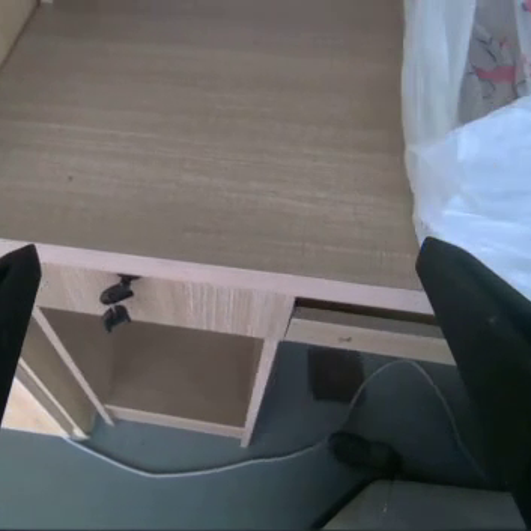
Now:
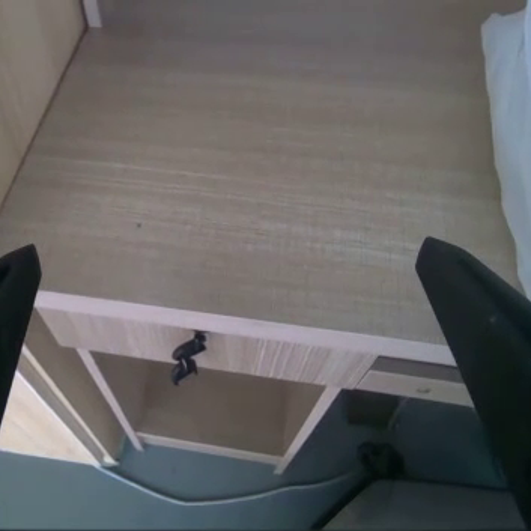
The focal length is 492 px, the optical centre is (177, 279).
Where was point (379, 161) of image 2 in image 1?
[300, 121]
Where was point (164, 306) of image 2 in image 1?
[87, 248]
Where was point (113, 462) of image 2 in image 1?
[84, 436]
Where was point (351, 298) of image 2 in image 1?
[259, 241]
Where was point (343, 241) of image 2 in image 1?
[258, 191]
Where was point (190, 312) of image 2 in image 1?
[110, 253]
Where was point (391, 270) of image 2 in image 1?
[300, 216]
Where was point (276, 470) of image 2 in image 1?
[241, 443]
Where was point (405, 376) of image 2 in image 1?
[325, 324]
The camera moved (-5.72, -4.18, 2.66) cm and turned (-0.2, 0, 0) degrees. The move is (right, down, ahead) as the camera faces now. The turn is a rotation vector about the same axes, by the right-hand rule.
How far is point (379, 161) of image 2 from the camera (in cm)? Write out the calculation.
In image 1: (300, 121)
Lens distortion: small
Without the rotation = (300, 121) rotated by (0.2, 0, 0) degrees = (300, 119)
Parallax in x = 300 - 379 = -79 px
Pixels from centre = 300 - 177 = 123 px
Depth = (focal length × move right - pixels from centre × move ahead) / parallax = (492 × (-5.72) - 123 × 2.66) / (-79) = (-2814.24 - 327.18) / (-79) = -3141.42 / (-79) = 39.8 cm
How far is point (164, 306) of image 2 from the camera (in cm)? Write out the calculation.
In image 1: (87, 248)
Lens distortion: small
Without the rotation = (87, 248) rotated by (0.2, 0, 0) degrees = (87, 246)
Parallax in x = 87 - 164 = -77 px
Pixels from centre = 87 - 177 = -90 px
Depth = (focal length × move right - pixels from centre × move ahead) / parallax = (492 × (-5.72) - (-90) × 2.66) / (-77) = (-2814.24 - (-239.4)) / (-77) = -2574.84 / (-77) = 33.4 cm
